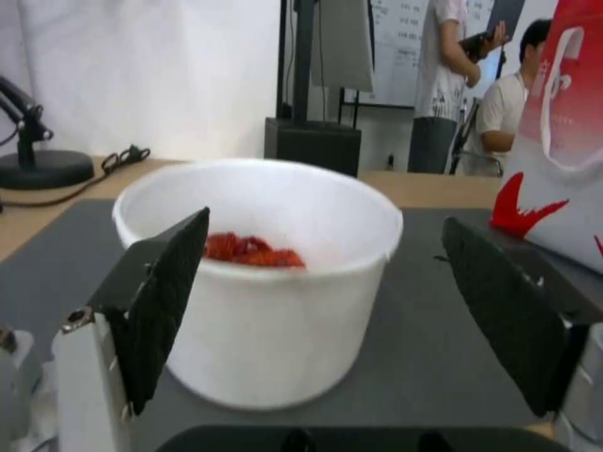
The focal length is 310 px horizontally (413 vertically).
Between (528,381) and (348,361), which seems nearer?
(528,381)

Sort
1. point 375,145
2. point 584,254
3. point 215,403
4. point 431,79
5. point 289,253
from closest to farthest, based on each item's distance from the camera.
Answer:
point 215,403 → point 289,253 → point 584,254 → point 431,79 → point 375,145

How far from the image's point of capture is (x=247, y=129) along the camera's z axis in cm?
77.2

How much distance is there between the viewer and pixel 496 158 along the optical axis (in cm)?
195.6

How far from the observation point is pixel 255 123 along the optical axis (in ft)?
2.53

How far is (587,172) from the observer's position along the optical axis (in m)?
0.41

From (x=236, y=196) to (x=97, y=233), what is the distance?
204 millimetres

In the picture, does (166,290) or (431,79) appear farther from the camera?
(431,79)

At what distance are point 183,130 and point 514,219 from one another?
28.15 inches

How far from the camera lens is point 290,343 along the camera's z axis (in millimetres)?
192

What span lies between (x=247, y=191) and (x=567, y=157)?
1.462 ft

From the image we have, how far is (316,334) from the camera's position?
196mm

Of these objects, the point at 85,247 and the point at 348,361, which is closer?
the point at 348,361

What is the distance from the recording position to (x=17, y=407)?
67mm

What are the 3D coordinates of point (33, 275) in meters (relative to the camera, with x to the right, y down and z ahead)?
(-0.282, 0.039, 0.315)

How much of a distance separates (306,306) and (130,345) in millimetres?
116

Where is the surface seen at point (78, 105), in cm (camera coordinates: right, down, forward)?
(-51.7, -20.7, 69.6)

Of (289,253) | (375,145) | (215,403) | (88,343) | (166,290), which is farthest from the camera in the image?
(375,145)

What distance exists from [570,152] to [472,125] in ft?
6.31

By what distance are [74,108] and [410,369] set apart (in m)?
0.81

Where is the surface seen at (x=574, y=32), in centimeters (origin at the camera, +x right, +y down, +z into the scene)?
(35.9, -19.1, 40.1)

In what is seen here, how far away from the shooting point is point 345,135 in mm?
676

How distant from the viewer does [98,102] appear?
0.70m
